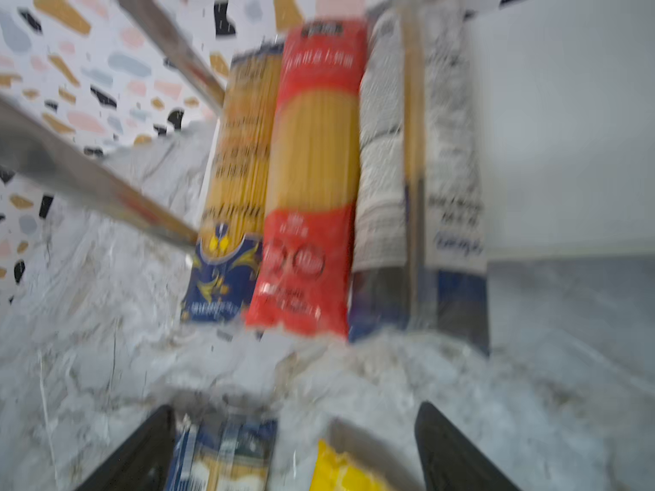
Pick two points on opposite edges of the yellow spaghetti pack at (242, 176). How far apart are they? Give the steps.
Physical size ≈ 26.9 cm
Edges: (213, 321), (270, 45)
Size in pixels = √((270 - 213)² + (321 - 45)²) = 282 px
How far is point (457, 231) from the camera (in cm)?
16.6
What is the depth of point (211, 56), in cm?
40.6
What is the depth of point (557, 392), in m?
0.193
